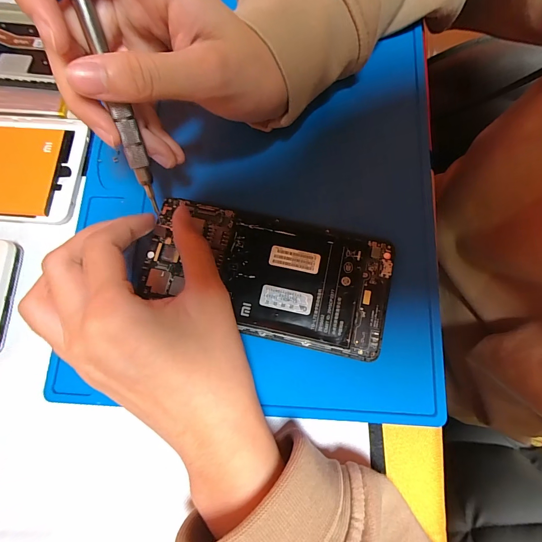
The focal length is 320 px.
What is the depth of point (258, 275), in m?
0.193
